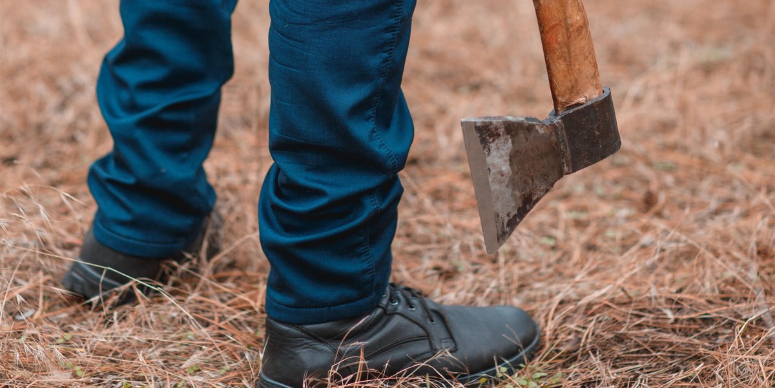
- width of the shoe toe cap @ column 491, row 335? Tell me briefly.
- Around 9.7 centimeters across.
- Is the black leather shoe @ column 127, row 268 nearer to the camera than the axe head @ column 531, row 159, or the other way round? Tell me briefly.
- Going with the axe head.
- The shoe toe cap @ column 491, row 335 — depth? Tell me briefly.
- 110.6 centimeters or so.
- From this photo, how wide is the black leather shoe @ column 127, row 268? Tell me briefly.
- Around 9.9 centimeters, I'd say.
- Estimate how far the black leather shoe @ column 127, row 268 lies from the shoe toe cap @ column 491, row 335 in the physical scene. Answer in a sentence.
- I get 44.2 centimeters.
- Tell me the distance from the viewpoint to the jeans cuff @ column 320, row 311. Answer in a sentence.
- Its depth is about 101.3 centimeters.
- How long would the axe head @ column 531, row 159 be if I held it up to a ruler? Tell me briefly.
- Maybe 16.3 centimeters.
